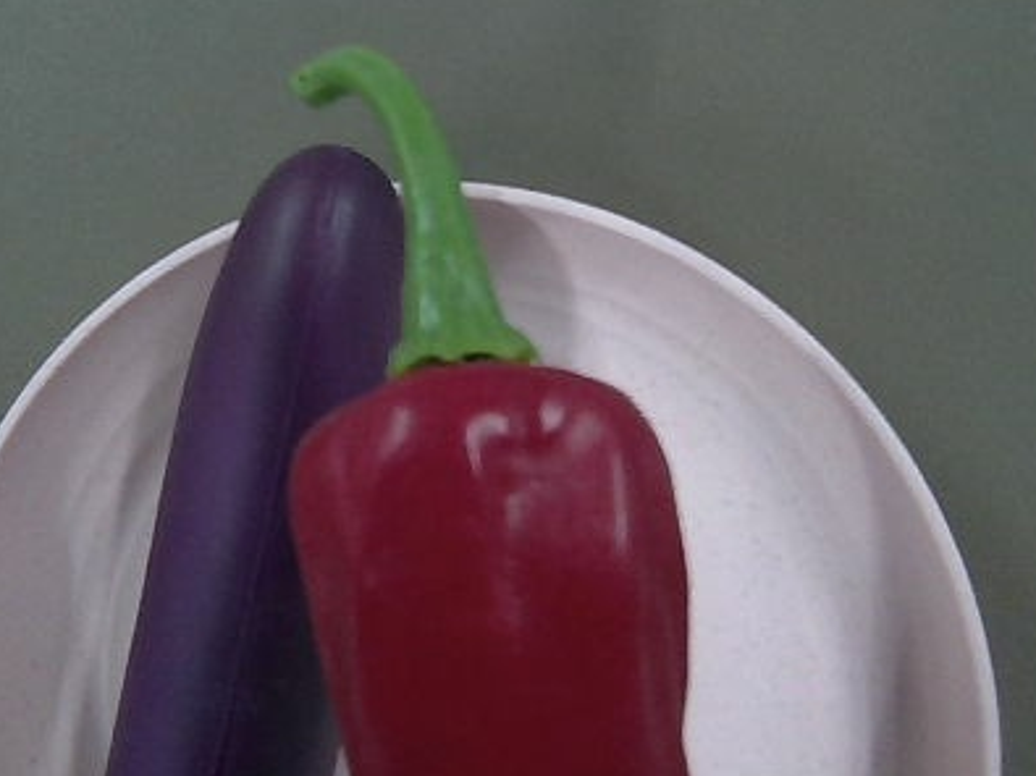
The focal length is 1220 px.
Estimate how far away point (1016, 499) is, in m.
0.227
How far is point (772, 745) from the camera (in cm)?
22.4
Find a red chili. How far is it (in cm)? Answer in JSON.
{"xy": [483, 507], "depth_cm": 11.7}
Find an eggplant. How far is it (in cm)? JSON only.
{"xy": [221, 753], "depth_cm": 19.7}
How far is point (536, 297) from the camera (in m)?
0.236
